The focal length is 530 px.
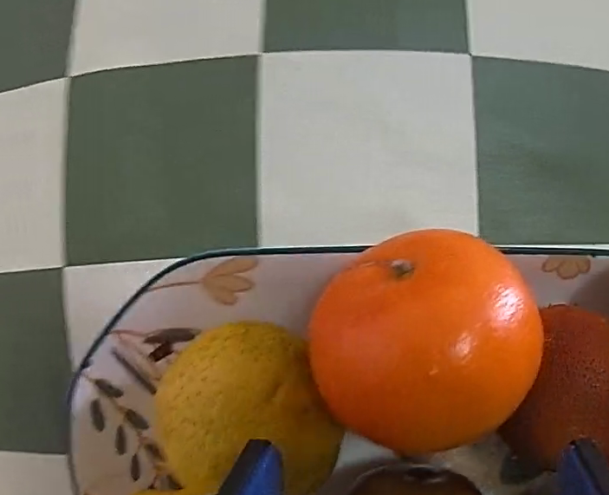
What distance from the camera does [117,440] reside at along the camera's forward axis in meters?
0.17

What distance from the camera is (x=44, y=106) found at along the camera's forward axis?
0.628 ft

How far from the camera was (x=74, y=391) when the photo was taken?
16.1cm

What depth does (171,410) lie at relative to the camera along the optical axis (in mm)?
136

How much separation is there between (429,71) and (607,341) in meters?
0.12

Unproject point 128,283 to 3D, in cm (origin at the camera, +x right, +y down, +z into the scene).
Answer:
(-6.6, 1.2, 18.9)

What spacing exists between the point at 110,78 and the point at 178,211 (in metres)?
0.06

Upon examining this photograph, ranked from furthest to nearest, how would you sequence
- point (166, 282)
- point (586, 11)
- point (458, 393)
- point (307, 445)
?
point (586, 11)
point (166, 282)
point (307, 445)
point (458, 393)

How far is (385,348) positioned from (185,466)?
6.6cm

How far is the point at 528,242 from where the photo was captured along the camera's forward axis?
18.4 cm

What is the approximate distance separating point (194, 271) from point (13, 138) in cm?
10.6

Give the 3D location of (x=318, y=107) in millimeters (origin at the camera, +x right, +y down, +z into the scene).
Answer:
(4, -51, 188)

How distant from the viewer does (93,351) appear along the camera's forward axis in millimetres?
161

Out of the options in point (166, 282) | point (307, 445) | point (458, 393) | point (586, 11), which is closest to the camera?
point (458, 393)

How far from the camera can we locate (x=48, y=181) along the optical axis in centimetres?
19.1

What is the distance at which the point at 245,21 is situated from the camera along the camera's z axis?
0.620 ft

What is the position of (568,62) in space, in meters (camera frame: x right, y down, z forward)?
(0.101, -0.077, 0.185)

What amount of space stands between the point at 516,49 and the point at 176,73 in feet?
0.42

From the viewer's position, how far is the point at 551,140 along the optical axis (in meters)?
0.18

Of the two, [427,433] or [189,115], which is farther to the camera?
[189,115]

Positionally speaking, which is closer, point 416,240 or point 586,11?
point 416,240

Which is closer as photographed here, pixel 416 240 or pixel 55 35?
pixel 416 240

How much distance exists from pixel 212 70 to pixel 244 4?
2.9 centimetres
